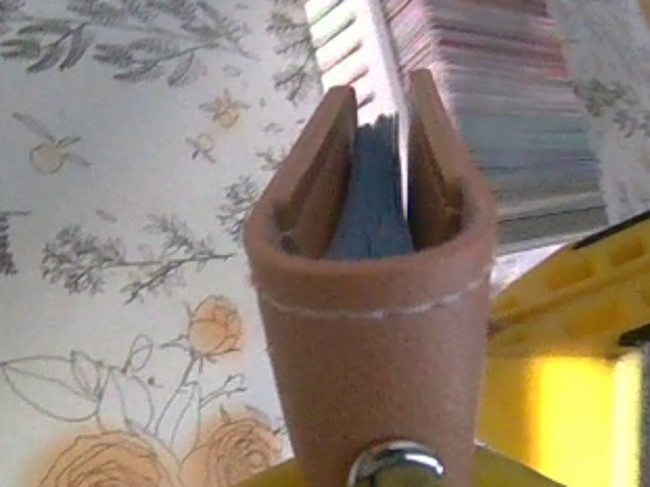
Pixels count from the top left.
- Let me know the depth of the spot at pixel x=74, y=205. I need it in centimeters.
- 21.9 centimeters
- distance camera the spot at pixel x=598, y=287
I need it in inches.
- 5.8 inches
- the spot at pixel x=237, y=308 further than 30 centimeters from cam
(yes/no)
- No
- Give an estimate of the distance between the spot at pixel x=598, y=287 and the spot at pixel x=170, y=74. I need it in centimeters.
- 15.6 centimeters
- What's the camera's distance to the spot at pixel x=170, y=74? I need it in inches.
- 9.9 inches
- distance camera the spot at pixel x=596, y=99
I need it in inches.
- 17.8 inches
